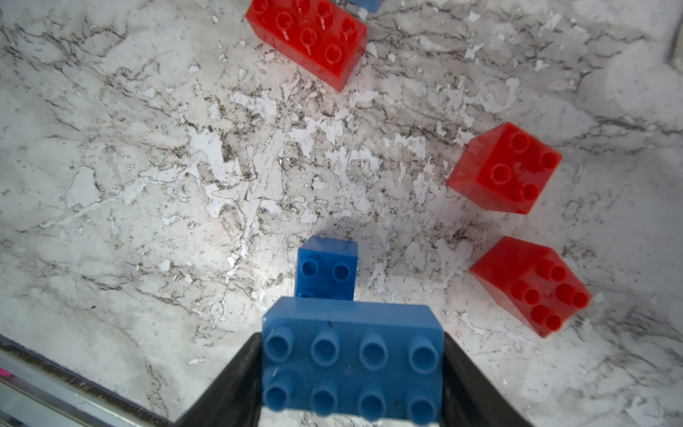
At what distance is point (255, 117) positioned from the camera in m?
0.159

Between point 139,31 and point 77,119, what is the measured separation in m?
0.070

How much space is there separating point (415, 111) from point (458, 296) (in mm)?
118

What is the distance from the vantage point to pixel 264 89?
157 millimetres

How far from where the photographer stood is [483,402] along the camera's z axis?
0.203ft

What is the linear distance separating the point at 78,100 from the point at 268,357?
21.4cm

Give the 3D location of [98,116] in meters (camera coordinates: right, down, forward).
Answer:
(-0.167, -0.061, 0.163)

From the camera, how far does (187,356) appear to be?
170mm

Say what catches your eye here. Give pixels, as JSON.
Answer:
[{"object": "long blue brick", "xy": [351, 362]}]

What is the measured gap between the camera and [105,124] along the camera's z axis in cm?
16.3

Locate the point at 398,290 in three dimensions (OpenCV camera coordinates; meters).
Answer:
(0.037, 0.049, 0.162)

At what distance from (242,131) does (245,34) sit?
0.190ft

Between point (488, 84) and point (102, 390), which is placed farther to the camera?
point (102, 390)

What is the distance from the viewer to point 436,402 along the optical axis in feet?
0.234

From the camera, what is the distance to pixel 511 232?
157mm

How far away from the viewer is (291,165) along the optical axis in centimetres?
15.9
